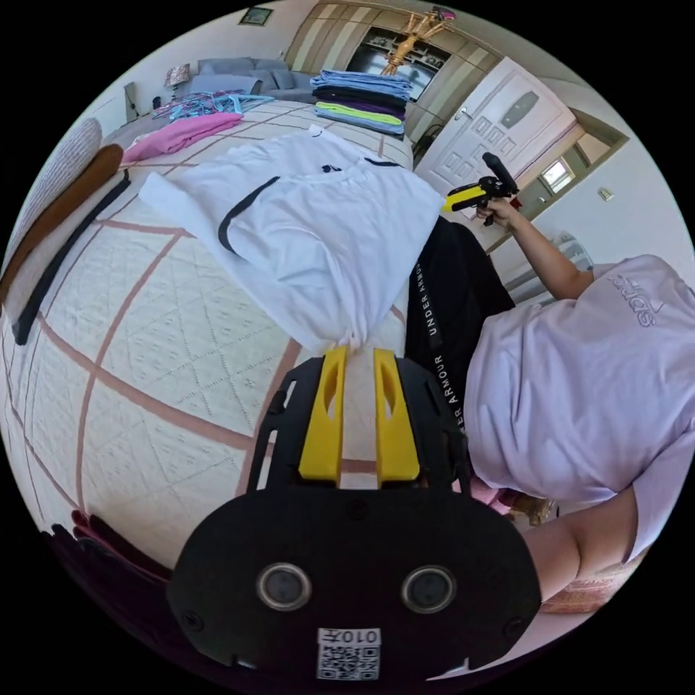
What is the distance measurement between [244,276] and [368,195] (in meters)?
0.257

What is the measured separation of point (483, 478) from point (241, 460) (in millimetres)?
360

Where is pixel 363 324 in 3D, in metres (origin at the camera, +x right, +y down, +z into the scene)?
(0.015, -0.030, 0.210)

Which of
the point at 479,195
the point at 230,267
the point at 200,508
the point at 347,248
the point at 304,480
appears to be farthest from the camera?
the point at 479,195

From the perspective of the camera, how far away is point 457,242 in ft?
1.300

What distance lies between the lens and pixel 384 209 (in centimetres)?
29.0

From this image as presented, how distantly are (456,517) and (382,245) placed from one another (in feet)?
0.988

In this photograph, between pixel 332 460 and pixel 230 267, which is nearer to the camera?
pixel 332 460

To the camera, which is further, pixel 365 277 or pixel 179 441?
pixel 365 277

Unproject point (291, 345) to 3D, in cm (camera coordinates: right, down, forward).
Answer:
(-5.1, -0.7, 17.6)

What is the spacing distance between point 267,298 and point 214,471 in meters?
0.158

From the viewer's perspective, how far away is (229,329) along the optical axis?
159 mm

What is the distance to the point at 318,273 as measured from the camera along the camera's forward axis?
204mm

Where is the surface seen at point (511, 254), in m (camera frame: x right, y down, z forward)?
(1.200, -0.734, 1.100)

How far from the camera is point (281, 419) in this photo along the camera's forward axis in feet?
0.259

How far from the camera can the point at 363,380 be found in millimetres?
194

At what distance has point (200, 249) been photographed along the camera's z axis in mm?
169

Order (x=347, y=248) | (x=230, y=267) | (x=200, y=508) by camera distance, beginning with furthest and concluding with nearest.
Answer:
1. (x=347, y=248)
2. (x=230, y=267)
3. (x=200, y=508)

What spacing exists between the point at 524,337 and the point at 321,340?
29.0 cm

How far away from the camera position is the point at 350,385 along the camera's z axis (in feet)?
0.617

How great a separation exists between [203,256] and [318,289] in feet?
0.439

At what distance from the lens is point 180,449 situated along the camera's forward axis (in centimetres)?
11.6

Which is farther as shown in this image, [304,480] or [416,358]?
[416,358]
